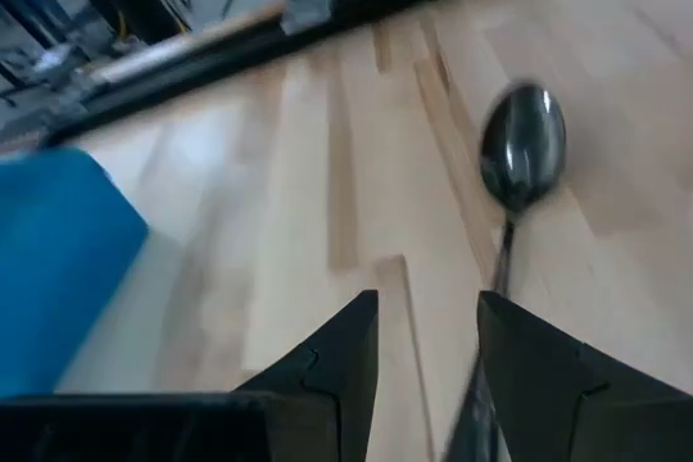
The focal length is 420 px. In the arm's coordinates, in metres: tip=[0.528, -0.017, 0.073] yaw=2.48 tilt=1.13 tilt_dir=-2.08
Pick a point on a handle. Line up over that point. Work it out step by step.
Handle: at (497, 272)
Spot straight below the gripper: (474, 403)
Offset right in the image: about 0.018 m
Offset up in the image: about 0.056 m
Image right, in the arm's axes = (cos(yaw), sin(yaw)) = (cos(2.48), sin(2.48)) = (-0.789, 0.614)
Image up, in the arm's axes = (-sin(yaw), cos(yaw)) = (-0.614, -0.789)
Move = offset right * image right + offset up * image up = 0.018 * (-0.789, 0.614) + 0.056 * (-0.614, -0.789) = (-0.049, -0.033) m
Goal = tip + move = (0.528, -0.017) + (-0.049, -0.033) = (0.479, -0.050) m
Length of the move = sqrt((-0.049)^2 + (-0.033)^2) = 0.059 m
Already lined up (within 0.02 m)? 0.059 >= 0.02, so no
